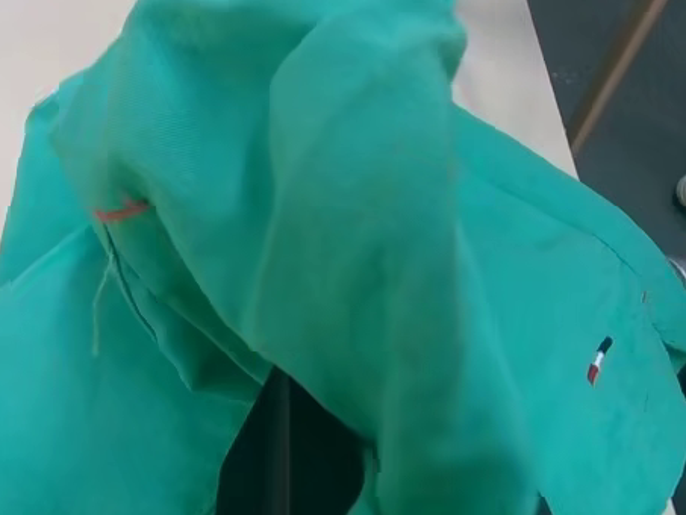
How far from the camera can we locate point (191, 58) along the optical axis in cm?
7.3

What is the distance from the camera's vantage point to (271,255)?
6.5 centimetres

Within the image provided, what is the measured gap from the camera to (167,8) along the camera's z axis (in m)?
0.074

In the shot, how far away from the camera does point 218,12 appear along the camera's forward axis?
0.072 m

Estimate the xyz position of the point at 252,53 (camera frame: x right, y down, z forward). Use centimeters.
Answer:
(-1.1, -2.5, 7.2)

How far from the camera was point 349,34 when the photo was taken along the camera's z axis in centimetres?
6.6

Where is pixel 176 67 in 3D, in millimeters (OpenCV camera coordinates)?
(-21, -24, 73)

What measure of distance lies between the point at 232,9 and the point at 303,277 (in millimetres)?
34

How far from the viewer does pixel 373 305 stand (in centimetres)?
6.0

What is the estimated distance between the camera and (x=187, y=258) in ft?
0.239

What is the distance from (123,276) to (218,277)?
0.091ft

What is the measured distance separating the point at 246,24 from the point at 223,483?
5.3cm

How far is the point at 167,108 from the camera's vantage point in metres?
0.073

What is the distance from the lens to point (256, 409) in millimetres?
67

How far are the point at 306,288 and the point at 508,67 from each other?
0.346m

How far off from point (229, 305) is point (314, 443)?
2.0 cm

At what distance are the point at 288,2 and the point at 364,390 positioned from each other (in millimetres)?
46

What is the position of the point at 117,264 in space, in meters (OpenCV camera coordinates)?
(-0.035, 0.001, 0.090)
